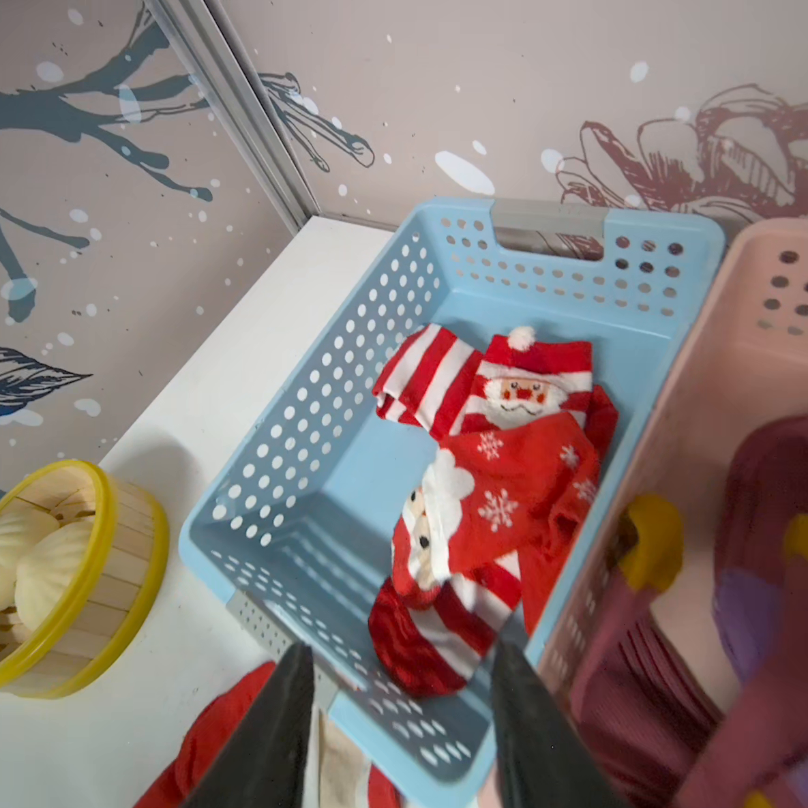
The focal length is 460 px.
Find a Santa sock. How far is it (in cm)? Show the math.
Position in the image: (424, 384)
Edges: (386, 362), (468, 395)
Size in the image = √((468 − 386)² + (395 − 362)²) = 88 px
True size ≈ 6.6 cm
Distance = focal length × true size ÷ size in the image = 460 × 6.6 ÷ 88 = 34.5 cm
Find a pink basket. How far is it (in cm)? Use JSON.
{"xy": [801, 331], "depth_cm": 26.4}
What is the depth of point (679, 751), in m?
0.190
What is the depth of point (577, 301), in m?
0.339
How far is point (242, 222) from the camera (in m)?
0.588
